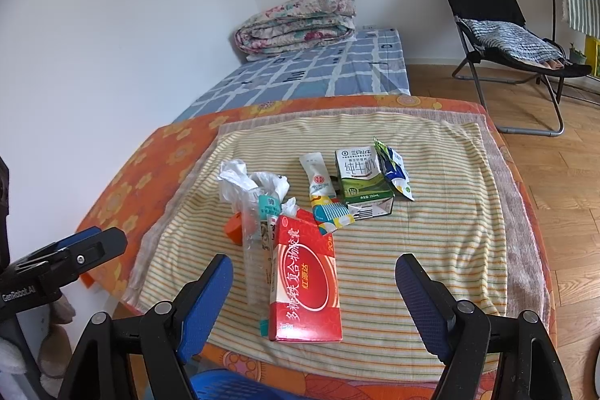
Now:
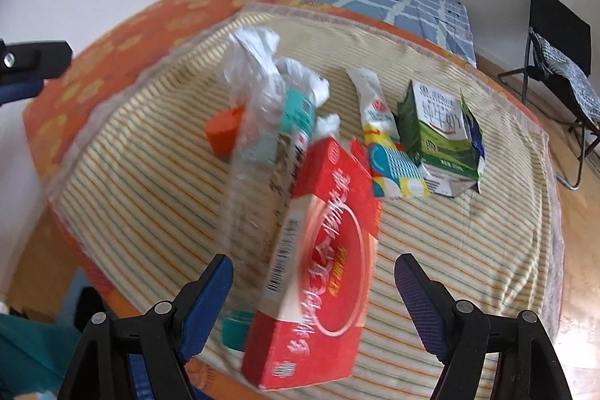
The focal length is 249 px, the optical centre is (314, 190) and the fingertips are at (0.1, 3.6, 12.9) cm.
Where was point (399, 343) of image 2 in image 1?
[373, 315]
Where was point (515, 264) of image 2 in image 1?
[461, 236]
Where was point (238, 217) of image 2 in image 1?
[253, 268]
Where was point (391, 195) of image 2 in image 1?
[331, 230]
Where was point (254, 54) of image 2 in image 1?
[234, 182]
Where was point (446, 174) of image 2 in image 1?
[371, 203]
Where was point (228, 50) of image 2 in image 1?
[220, 182]
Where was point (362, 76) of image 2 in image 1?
[308, 161]
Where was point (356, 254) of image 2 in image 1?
[316, 266]
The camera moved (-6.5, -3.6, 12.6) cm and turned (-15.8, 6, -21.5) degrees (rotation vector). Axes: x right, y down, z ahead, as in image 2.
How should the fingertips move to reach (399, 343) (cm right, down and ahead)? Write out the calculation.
Same point in image 1: (373, 315)
Lens distortion: too large to triangulate
Depth ≈ 14.9 cm
Right of the camera ≈ 6.2 cm
Down from the camera ≈ 11.2 cm
Offset = (right, down, depth) - fingertips = (6.2, 11.2, 14.9) - (0.1, 3.6, 12.9) = (6.1, 7.6, 2.0) cm
Would closing now pinch that exact spot? no
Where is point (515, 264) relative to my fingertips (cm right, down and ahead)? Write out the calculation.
Same point in image 1: (461, 236)
Lens distortion: too large to triangulate
Depth ≈ 18.3 cm
Right of the camera ≈ 20.6 cm
Down from the camera ≈ 7.6 cm
Offset = (right, down, depth) - fingertips = (20.6, 7.6, 18.3) - (0.1, 3.6, 12.9) = (20.5, 4.0, 5.4) cm
Would closing now pinch that exact spot? no
